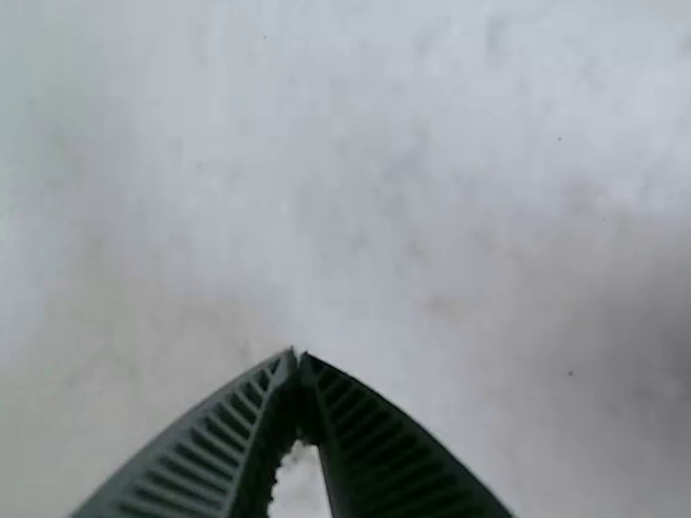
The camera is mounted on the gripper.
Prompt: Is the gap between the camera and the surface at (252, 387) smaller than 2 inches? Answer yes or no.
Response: No

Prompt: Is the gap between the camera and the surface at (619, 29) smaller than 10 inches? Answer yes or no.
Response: Yes

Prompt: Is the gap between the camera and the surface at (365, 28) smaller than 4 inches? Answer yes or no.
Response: No

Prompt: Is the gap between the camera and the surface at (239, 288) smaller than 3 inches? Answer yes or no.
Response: No

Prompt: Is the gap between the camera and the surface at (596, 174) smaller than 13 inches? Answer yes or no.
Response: Yes

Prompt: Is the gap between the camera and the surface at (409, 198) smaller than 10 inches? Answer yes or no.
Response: Yes

